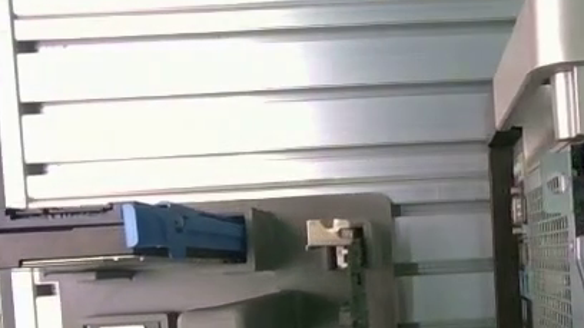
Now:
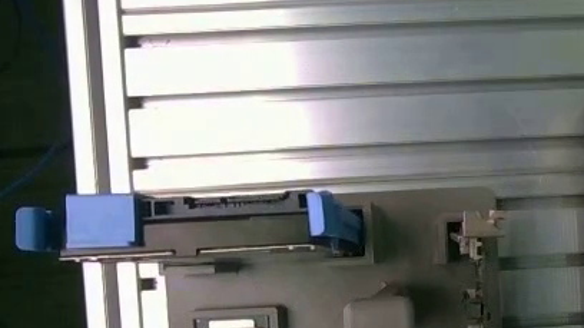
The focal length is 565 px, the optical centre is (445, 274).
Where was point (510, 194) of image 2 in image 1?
[410, 199]
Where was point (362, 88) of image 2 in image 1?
[258, 93]
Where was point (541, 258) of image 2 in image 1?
[446, 264]
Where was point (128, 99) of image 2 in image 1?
[21, 105]
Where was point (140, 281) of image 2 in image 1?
[36, 287]
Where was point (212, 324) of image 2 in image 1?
out of view
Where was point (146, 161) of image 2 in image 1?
[45, 166]
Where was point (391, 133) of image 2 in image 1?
[287, 139]
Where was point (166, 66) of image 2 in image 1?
[61, 72]
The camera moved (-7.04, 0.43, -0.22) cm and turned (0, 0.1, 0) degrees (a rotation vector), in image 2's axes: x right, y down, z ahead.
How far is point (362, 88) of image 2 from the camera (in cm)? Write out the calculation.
In image 1: (258, 93)
Lens distortion: small
With the camera's turn undone = (258, 93) rotated by (0, -0.1, 0) degrees = (257, 93)
Disparity in x = 257 - 362 = -105 px
Pixels from centre = 257 - 445 = -188 px
Depth = (focal length * move right - pixels from centre * move ahead) / disparity = (565 * (-7.04) - (-188) * (-0.22)) / (-105) = (-3977.6 - 41.36) / (-105) = -4018.96 / (-105) = 38.3 cm
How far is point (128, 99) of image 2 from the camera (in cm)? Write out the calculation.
In image 1: (21, 105)
Lens distortion: too large to triangulate
Estimated depth ~ 37.9 cm
